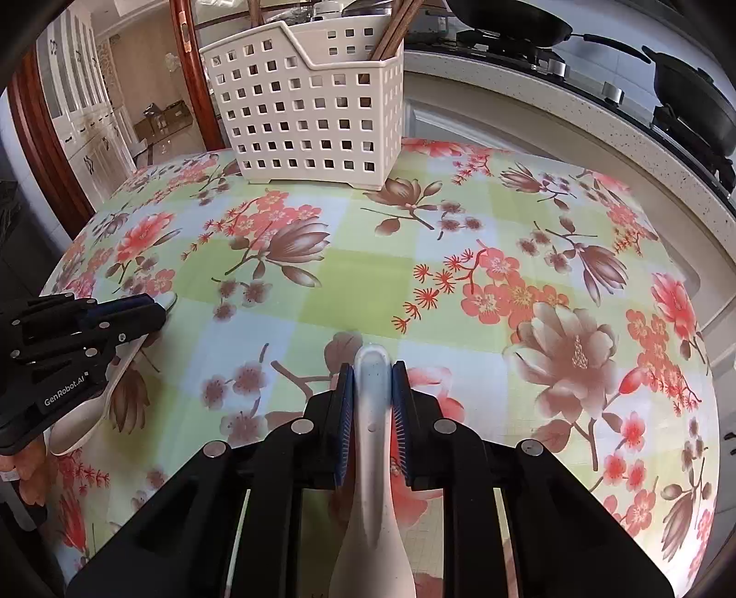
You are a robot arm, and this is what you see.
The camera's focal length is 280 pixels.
Input: Tell me how far into the scene the surface at (452, 169) sits, measured from the camera. Measure in centimeters. Answer in a sentence.
Output: From the look of it, the surface at (452, 169) is 23.8 cm from the camera.
Input: What's the camera's distance to the surface at (551, 265)? Measure in centimeters. Answer in a sentence.
Output: Along the camera's viewing axis, the surface at (551, 265) is 16.7 cm out.
Input: distance camera the surface at (536, 443)
Measure in centimeters. Answer in a sentence.
Output: The camera sees the surface at (536, 443) at a depth of 6.5 cm.
Input: I'm wondering how far the surface at (452, 169) is from the surface at (216, 148). Measure in centimeters. Answer in a sentence.
Output: The vector from the surface at (216, 148) to the surface at (452, 169) has a length of 127.4 cm.
